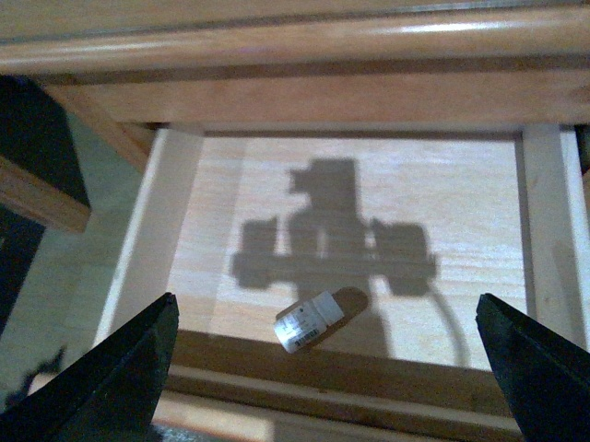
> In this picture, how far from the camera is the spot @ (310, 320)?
30.0 centimeters
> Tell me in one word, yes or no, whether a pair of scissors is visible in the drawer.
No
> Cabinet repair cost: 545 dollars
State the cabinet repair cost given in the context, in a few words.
545 dollars
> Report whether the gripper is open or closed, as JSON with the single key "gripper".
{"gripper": "open"}
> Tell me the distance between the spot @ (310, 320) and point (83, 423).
24.6 centimeters
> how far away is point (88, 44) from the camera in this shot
19.1 centimeters
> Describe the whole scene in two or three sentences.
The camera looks down into a pulled-out wooden drawer with a pale bottom, which holds one small cylindrical object with a whitish wrap and a dark reddish-brown end. A dark shadow falls across the drawer bottom, and black gripper fingers show at the lower left and right edges.
